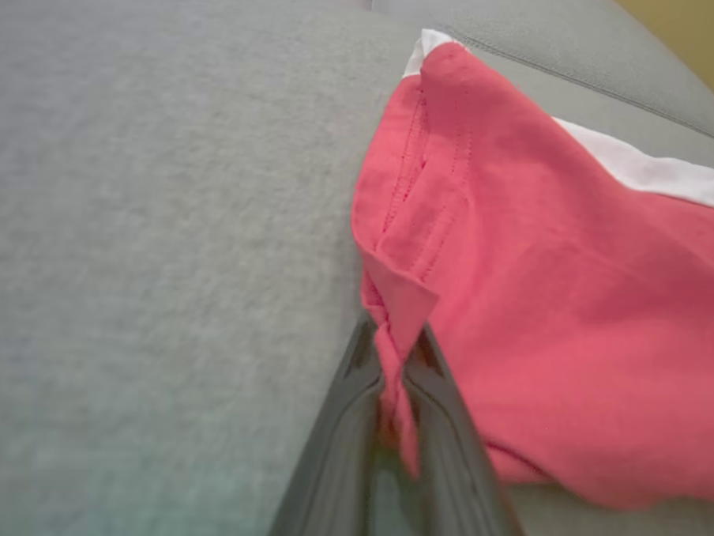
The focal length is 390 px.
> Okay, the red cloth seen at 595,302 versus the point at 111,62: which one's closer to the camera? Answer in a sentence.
It's the red cloth seen at 595,302.
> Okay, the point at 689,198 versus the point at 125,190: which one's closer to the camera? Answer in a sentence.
It's the point at 125,190.
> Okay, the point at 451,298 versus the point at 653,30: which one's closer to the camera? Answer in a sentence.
It's the point at 451,298.
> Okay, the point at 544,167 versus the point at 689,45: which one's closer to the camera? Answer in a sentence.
It's the point at 544,167.
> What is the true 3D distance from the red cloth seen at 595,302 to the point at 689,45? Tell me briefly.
Around 97.5 cm, point to point.
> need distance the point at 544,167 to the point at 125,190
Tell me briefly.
13.0 cm or so.
